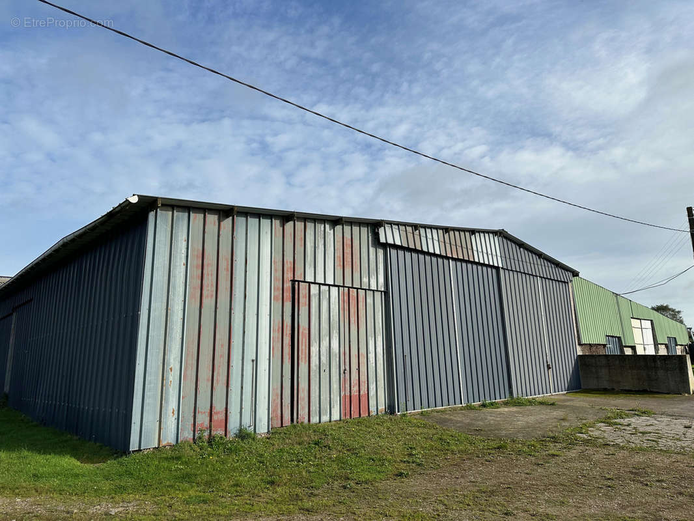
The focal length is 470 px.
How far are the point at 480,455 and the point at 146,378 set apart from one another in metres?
6.24

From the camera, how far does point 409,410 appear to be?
41.1 feet

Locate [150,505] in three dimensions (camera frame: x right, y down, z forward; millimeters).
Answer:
(-2540, 3172, 6105)

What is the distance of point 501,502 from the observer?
602 cm

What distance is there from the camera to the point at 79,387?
438 inches

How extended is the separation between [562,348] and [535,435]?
1019cm

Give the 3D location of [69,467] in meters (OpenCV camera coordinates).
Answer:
(-4.63, 3.45, 7.87)

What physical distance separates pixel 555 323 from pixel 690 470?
12.2m

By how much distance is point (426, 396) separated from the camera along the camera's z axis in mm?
13016

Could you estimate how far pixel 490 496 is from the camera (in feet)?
20.6

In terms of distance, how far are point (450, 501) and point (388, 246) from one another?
7.93m

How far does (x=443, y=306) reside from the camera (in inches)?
559

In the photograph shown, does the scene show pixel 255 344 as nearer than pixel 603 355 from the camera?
Yes

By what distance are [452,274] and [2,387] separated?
1777cm

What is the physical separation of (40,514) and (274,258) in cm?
632

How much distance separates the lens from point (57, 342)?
13.1 m

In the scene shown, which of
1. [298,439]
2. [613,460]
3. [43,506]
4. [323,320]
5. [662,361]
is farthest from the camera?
[662,361]

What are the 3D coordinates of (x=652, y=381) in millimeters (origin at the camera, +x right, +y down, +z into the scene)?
(11378, 4520, 17562)

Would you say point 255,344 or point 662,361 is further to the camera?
point 662,361

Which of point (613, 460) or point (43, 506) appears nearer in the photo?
point (43, 506)

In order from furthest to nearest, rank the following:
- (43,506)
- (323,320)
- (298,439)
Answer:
(323,320) > (298,439) > (43,506)

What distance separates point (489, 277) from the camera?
16125 mm

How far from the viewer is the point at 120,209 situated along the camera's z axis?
9367 millimetres
